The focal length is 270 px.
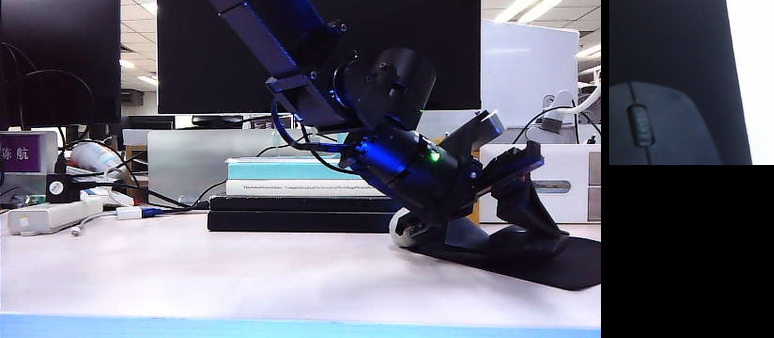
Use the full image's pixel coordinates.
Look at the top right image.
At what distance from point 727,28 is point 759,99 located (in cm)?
5.8

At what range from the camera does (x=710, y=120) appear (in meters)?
0.157

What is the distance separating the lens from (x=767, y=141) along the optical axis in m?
0.174

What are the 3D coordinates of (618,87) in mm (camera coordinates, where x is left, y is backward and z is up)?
(28, -104, -2)

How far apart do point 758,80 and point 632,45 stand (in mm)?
94

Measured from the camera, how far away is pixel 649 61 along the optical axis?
15.5 centimetres

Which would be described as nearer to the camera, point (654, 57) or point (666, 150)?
point (666, 150)

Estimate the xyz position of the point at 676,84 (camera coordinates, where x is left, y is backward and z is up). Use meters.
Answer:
(0.009, -0.157, -0.001)

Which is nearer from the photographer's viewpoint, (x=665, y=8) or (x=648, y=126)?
(x=648, y=126)

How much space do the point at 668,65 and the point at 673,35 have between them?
0.94 inches

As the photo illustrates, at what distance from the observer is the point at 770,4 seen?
0.257 m

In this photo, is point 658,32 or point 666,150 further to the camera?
point 658,32

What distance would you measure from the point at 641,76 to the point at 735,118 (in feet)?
0.208

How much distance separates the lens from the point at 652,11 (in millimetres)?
175

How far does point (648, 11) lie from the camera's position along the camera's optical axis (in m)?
0.173

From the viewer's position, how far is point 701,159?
9.5cm

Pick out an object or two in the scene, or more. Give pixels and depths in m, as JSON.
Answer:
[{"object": "mouse", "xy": [640, 156], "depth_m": 0.087}]

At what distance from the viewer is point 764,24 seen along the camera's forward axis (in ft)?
0.773
